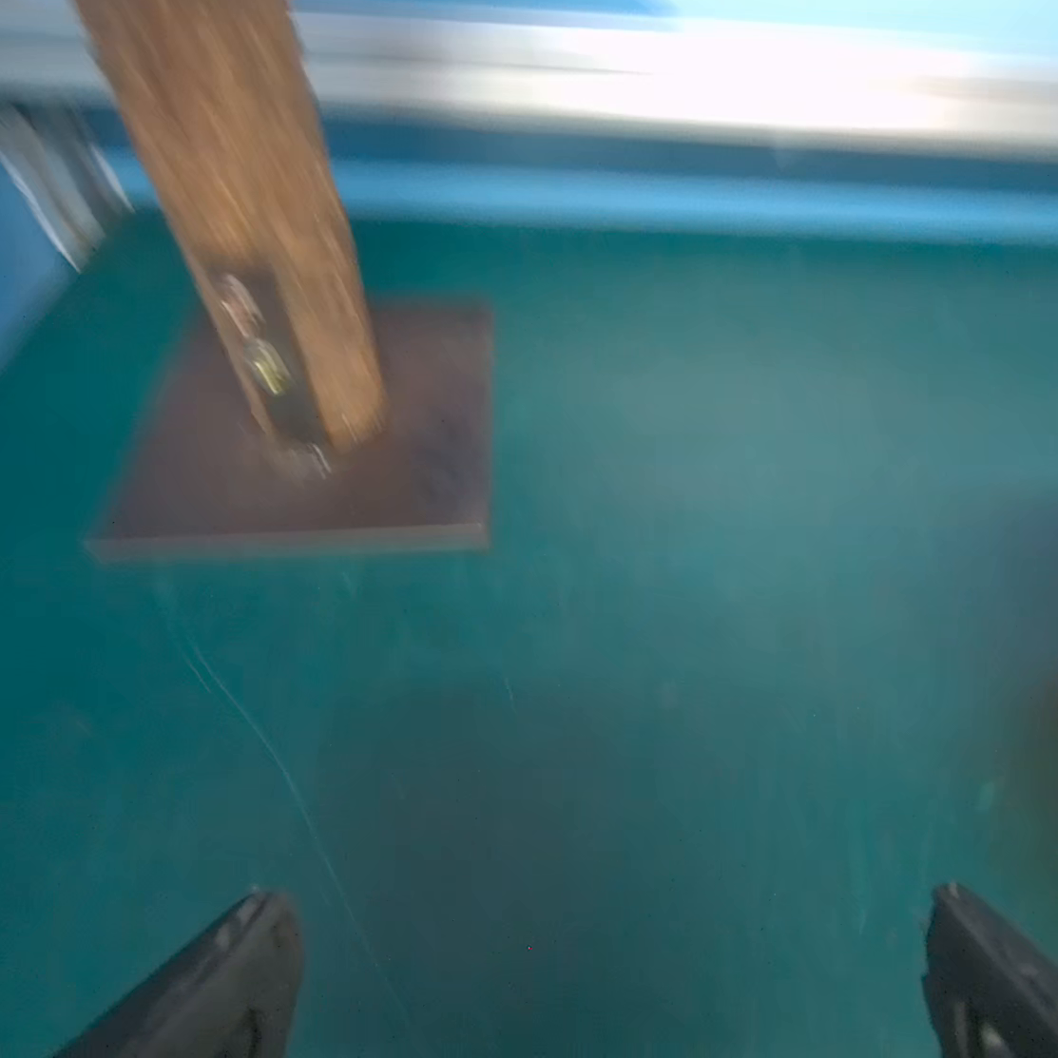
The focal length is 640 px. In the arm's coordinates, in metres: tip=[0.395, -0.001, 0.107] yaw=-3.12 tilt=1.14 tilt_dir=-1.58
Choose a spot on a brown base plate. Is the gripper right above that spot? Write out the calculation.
Brown base plate: at (305, 511)
Spot straight below the gripper: (596, 956)
Error right in the picture ≈ -0.108 m
Error up in the picture ≈ 0.128 m
Picture right, in the arm's axes = (cos(yaw), sin(yaw)) = (cos(-3.12), sin(-3.12)) = (-1.000, -0.022)
Picture up, in the arm's axes = (-sin(yaw), cos(yaw)) = (0.022, -1.000)
Move = error right × picture right + error up × picture up = -0.108 × (-1.000, -0.022) + 0.128 × (0.022, -1.000) = (0.111, -0.126) m
Target = tip + move = (0.395, -0.001) + (0.111, -0.126) = (0.506, -0.127) m
Length of the move = √(0.111² + (-0.126)²) = 0.168 m
Lined up (within 0.02 m)? 0.168 ≥ 0.02, so no
